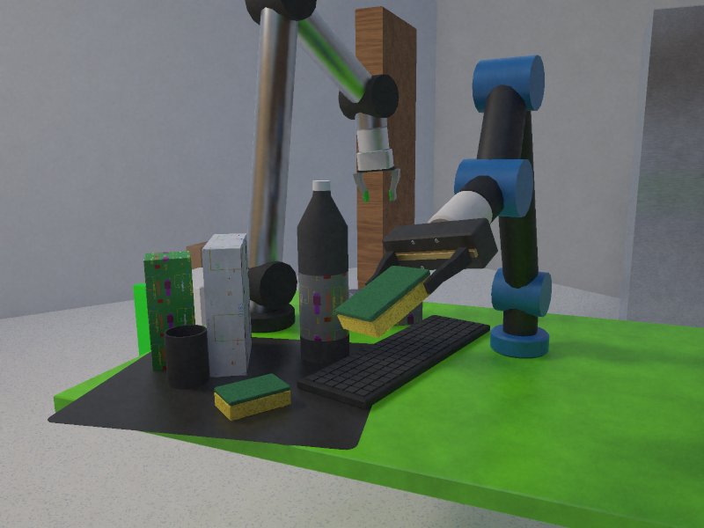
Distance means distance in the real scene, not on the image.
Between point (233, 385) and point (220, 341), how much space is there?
0.12 metres

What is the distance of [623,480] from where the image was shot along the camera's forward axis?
2.093 feet

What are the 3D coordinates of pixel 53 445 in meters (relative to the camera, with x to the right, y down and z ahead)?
(-1.047, 0.637, 2.005)

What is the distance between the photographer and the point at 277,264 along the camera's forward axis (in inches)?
45.43

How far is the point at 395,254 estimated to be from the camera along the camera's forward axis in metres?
0.70

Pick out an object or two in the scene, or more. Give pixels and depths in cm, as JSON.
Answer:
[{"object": "box", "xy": [167, 297], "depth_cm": 94.9}, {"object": "sponge", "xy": [252, 396], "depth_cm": 79.4}, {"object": "keyboard", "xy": [392, 361], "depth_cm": 95.2}, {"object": "mug", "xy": [187, 356], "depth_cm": 88.1}]

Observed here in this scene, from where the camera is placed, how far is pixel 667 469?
2.158 feet

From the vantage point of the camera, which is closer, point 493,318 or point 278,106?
point 278,106

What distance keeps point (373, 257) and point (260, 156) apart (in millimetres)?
999

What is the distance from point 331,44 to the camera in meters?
1.21

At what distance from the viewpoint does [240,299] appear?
91.6 centimetres

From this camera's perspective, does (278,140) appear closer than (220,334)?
No

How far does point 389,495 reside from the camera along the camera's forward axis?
1.70 m

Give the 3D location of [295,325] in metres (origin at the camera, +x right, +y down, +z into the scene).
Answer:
(-0.120, 0.129, 1.210)

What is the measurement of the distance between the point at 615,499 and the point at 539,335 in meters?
0.44

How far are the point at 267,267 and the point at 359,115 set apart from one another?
1.496 feet

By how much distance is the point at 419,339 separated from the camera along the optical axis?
1059mm

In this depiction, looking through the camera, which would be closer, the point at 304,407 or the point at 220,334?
the point at 304,407
